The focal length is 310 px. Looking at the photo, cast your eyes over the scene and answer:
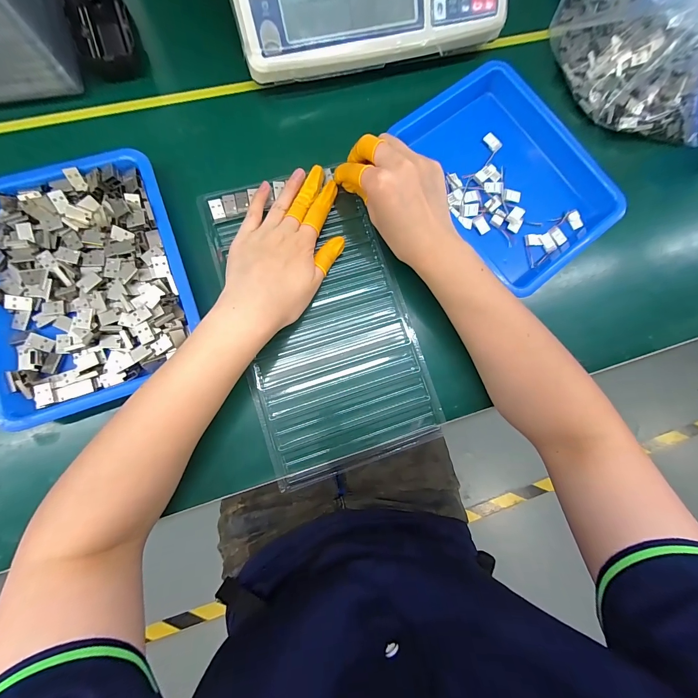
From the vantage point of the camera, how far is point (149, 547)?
96.3 centimetres

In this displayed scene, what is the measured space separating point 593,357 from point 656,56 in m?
0.31

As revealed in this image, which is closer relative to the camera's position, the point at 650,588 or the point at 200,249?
the point at 650,588

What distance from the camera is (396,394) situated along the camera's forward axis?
12.01 inches

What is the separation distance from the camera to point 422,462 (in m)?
0.46

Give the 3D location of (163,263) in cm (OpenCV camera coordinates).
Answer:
(-16.5, -7.6, 27.7)

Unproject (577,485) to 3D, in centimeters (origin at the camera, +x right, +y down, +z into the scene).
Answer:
(18.7, 11.2, 25.6)

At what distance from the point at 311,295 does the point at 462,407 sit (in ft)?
0.60

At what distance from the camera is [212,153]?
0.33 metres

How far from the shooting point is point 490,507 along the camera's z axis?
3.365 feet

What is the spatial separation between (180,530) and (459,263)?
121.6 centimetres

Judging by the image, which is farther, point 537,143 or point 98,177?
point 537,143

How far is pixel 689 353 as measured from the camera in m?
1.16

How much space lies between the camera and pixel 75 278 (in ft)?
0.89

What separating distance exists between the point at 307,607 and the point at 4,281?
1.271 ft

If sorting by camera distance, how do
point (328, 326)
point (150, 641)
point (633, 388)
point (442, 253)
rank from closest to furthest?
point (442, 253) < point (328, 326) < point (150, 641) < point (633, 388)

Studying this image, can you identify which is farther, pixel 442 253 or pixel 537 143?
pixel 537 143

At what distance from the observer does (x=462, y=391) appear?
0.31m

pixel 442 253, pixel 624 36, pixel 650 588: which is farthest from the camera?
pixel 624 36

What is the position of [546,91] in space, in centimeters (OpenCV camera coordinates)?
(23.5, -30.6, 37.1)

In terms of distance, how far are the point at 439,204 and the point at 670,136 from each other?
328 millimetres

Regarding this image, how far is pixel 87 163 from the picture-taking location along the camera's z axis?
280 millimetres

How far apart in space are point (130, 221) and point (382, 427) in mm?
295
